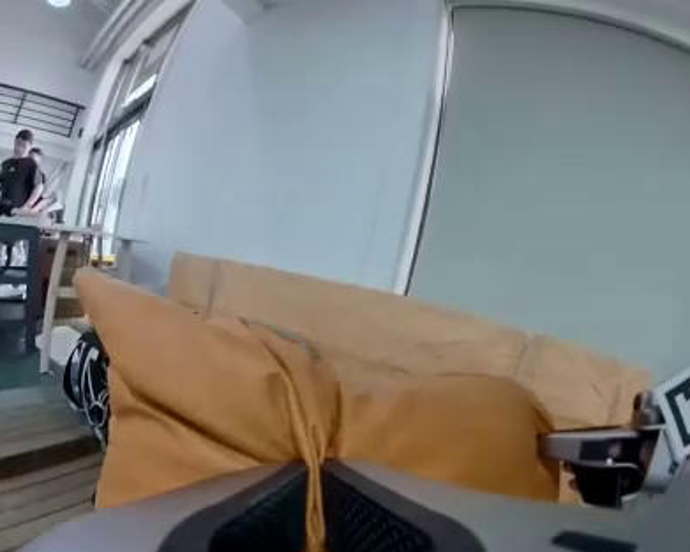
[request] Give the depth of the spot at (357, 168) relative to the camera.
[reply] 974 millimetres
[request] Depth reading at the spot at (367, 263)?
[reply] 915 millimetres
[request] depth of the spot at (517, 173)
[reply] 912 millimetres
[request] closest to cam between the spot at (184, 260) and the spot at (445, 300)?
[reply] the spot at (445, 300)
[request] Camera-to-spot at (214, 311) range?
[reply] 1099 millimetres
